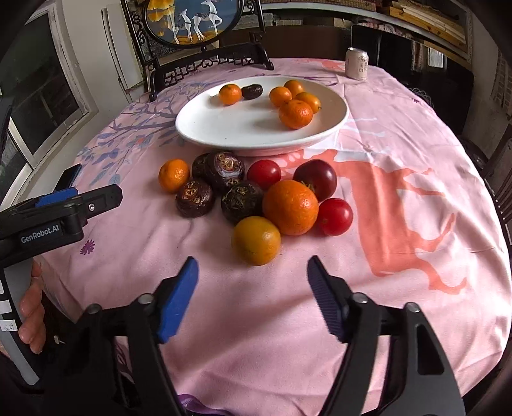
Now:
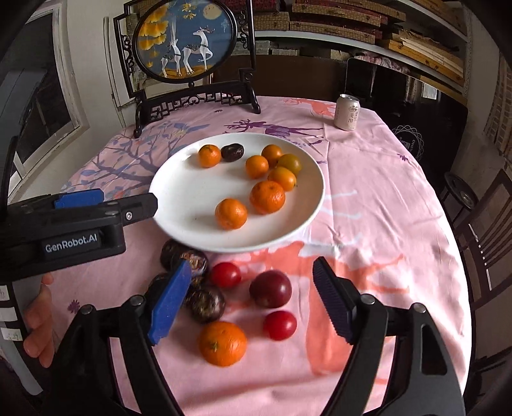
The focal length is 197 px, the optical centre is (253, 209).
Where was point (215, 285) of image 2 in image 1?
[253, 181]
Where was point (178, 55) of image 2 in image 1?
[189, 23]
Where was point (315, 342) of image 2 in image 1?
[369, 239]
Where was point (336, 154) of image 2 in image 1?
[352, 93]
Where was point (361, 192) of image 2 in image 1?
[381, 119]
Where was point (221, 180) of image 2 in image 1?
[246, 111]
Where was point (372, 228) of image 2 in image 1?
[397, 144]
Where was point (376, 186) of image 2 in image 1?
[394, 117]
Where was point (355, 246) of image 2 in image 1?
[386, 154]
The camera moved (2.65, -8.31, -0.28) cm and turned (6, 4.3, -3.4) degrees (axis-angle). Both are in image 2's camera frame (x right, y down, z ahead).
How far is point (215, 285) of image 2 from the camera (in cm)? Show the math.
Same point in image 1: (253, 181)
Lens distortion: too large to triangulate
Depth by eye ≈ 18.6 cm
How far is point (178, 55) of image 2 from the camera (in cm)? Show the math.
Same point in image 1: (189, 23)
Lens distortion: too large to triangulate
Depth by eye ≈ 40.7 cm
